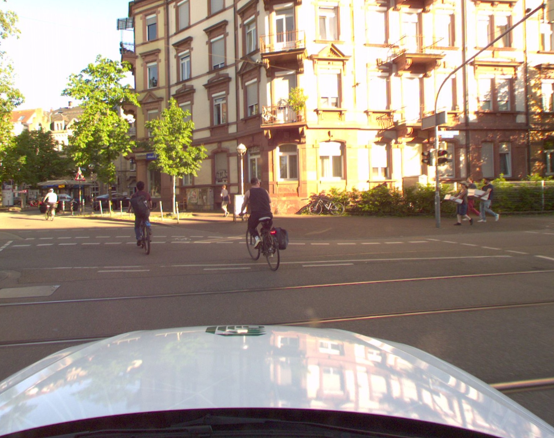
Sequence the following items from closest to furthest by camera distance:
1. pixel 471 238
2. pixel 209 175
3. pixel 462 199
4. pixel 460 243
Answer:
1. pixel 460 243
2. pixel 471 238
3. pixel 462 199
4. pixel 209 175

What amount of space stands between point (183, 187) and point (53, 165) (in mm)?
32169

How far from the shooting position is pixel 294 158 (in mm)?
19706

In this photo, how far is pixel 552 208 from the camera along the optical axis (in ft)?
58.1

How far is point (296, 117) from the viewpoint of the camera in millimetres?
19116

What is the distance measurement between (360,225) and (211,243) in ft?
23.2

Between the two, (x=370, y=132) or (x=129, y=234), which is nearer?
(x=129, y=234)

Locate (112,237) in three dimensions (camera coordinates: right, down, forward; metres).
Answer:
(-5.95, 0.65, 12.30)

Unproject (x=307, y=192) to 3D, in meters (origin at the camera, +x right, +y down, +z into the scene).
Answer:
(1.45, -1.38, 19.14)

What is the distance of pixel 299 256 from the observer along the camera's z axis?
8.53 metres

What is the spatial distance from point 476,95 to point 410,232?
12266 millimetres

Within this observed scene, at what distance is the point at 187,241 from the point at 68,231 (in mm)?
6869

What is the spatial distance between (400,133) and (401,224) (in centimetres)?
667

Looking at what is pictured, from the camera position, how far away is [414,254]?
8745 mm

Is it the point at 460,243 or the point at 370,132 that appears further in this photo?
the point at 370,132

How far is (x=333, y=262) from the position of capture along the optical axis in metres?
7.63

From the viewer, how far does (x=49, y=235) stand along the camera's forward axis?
1267 cm

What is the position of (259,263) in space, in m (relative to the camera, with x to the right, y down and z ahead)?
(-0.41, 0.88, 7.47)

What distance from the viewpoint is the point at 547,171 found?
23.2m

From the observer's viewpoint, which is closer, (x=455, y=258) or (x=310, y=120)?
(x=455, y=258)

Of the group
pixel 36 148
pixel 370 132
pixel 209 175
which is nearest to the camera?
pixel 370 132

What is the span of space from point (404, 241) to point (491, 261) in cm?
369

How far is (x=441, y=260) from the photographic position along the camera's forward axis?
8.05m
